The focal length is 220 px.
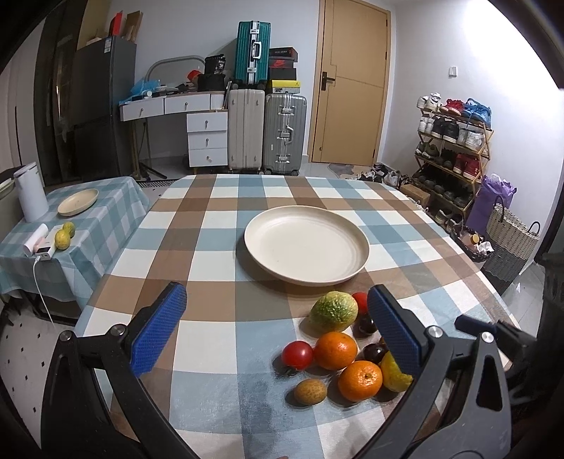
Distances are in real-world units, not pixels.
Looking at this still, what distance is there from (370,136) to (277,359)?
9.079ft

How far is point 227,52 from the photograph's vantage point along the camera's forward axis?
163.8cm

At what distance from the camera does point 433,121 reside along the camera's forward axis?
4.147 ft

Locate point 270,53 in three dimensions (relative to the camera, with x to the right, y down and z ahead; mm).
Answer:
(-51, -1504, 1536)

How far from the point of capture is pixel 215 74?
143.2 centimetres

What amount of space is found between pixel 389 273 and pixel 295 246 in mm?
161

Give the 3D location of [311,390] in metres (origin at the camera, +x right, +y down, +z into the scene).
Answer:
(0.029, 0.143, 0.140)

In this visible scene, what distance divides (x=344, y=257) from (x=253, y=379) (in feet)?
0.751

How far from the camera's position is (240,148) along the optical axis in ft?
5.781

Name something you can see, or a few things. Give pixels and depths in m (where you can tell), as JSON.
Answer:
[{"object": "shoe rack", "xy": [455, 141], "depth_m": 1.123}, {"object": "cream plate", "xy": [307, 244], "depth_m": 0.356}, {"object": "small brown fruit", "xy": [310, 391], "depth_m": 0.140}, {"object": "white kettle", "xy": [31, 192]}, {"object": "green-yellow melon-like fruit", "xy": [333, 311], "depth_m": 0.200}, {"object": "red tomato", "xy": [297, 355], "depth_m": 0.170}]

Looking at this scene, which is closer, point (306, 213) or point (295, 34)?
point (306, 213)

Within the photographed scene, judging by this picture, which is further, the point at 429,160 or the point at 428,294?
the point at 429,160

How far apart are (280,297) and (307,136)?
2.315 m

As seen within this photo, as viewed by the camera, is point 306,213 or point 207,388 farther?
point 306,213

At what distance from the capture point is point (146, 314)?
7.5 centimetres

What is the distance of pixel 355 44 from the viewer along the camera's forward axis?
173.9 centimetres

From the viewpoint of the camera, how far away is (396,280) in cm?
29.2

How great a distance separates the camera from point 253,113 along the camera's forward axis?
1616 millimetres
